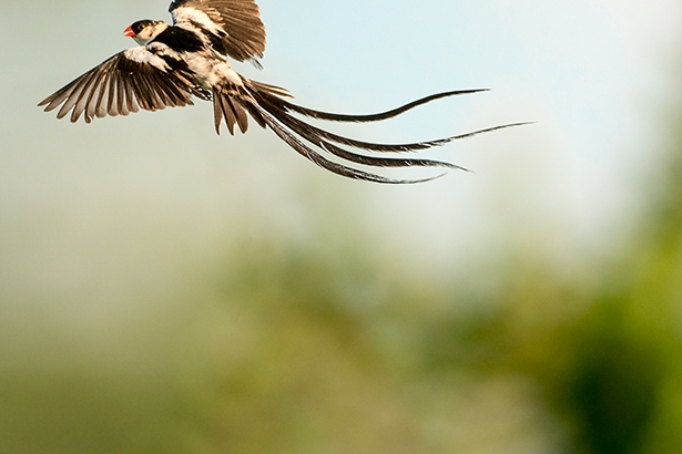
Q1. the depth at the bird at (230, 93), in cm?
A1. 67.7

